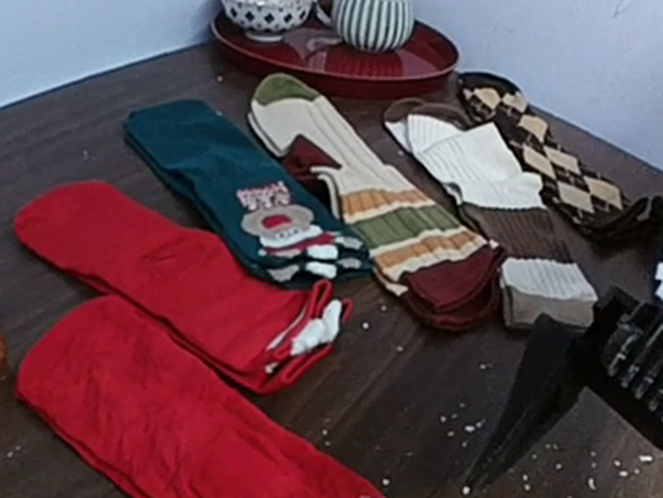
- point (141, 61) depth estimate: 66.9 cm
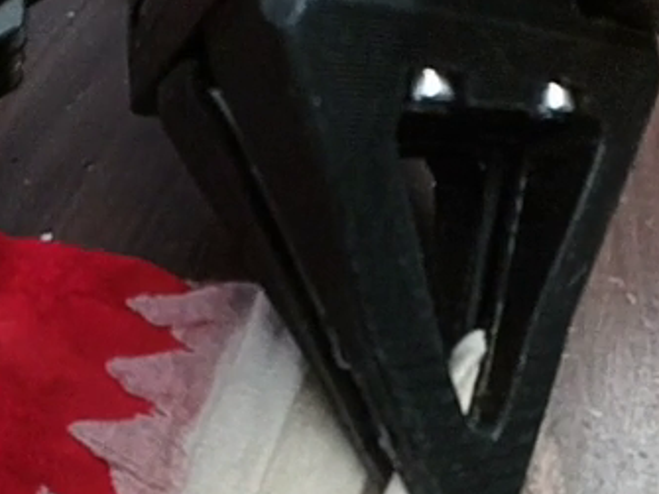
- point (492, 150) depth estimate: 9.7 cm
